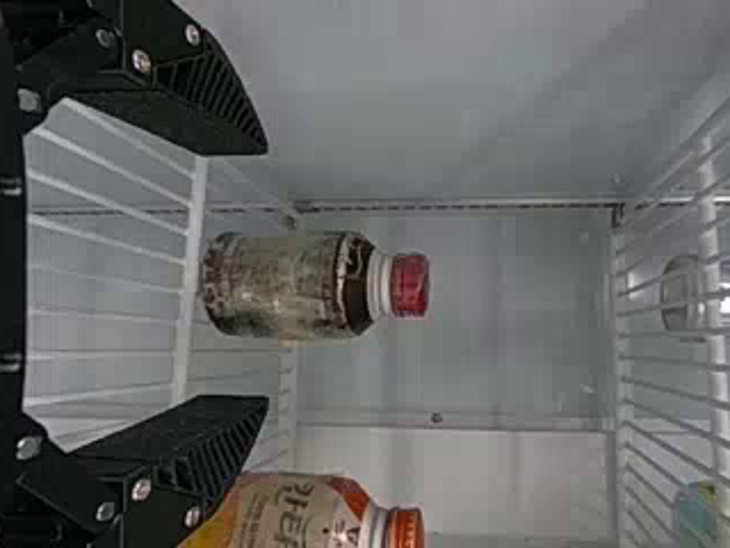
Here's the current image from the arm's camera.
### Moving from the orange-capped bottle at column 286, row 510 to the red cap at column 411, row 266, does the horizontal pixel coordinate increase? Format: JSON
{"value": "yes"}

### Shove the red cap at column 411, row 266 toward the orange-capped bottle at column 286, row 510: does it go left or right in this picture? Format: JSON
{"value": "left"}

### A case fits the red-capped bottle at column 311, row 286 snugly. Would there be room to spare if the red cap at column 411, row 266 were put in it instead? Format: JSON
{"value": "yes"}

